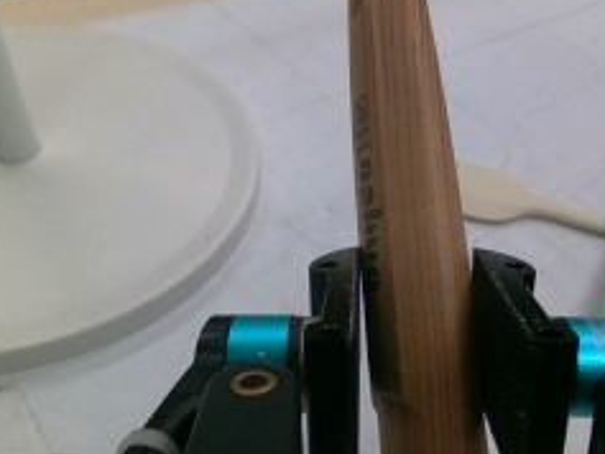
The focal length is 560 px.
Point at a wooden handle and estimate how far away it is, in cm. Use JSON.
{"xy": [417, 276], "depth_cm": 9.1}
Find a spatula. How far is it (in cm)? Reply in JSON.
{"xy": [496, 197], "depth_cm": 28.2}
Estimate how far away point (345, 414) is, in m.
0.078
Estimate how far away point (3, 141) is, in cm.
22.7
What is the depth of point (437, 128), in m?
0.096
